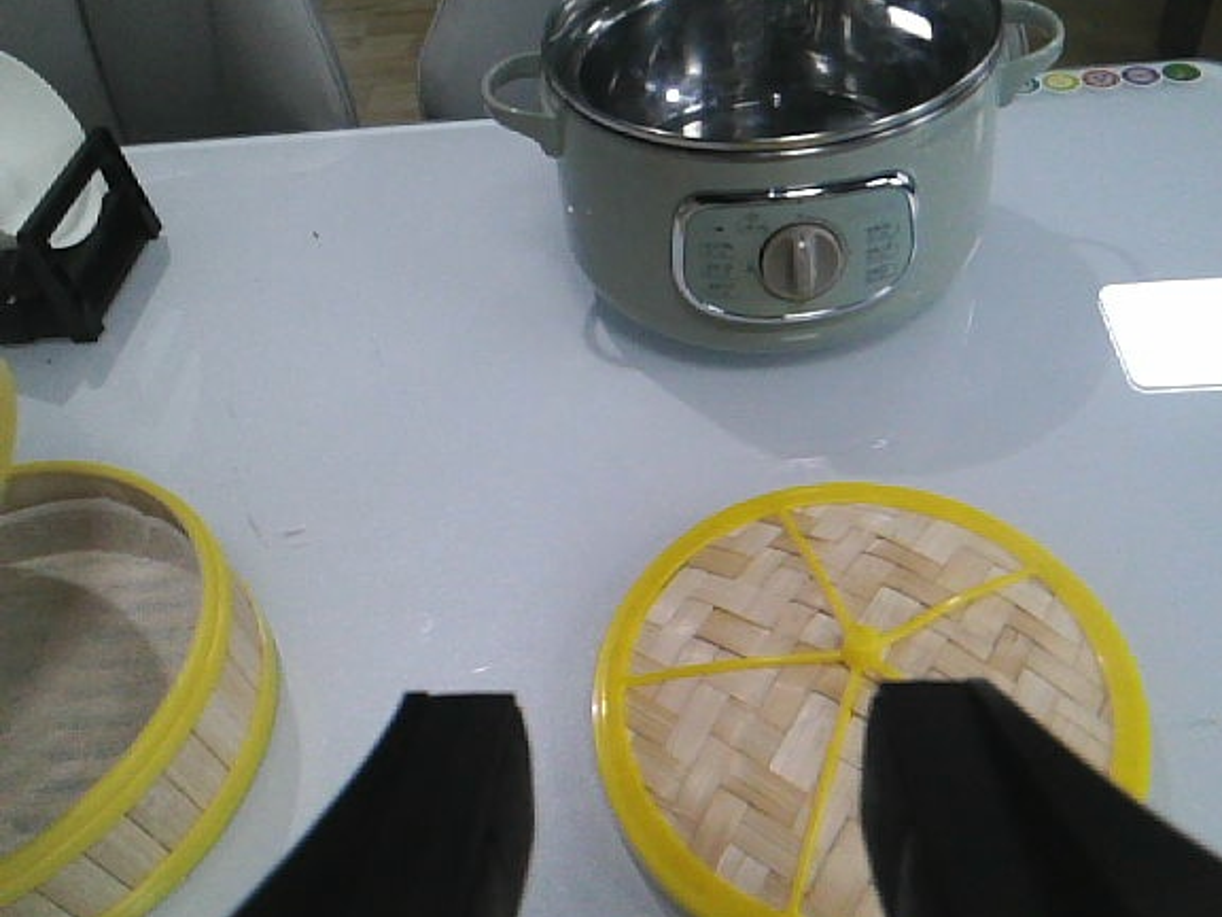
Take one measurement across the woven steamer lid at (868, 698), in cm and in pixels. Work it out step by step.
Actual size ≈ 22.0 cm
Edges: (646, 866), (1054, 558)
Size in the image = √((1054 - 646)² + (866 - 558)²) = 511 px
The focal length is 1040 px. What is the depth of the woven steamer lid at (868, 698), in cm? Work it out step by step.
Distance = focal length × actual size / size in the image = 1040 × 22.0 / 511 = 44.8 cm
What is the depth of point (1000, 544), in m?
0.47
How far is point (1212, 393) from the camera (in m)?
0.55
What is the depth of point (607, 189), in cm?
52.8
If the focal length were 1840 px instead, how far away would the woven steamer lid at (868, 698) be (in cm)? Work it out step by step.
Distance = focal length × actual size / size in the image = 1840 × 22.0 / 511 = 79.2 cm
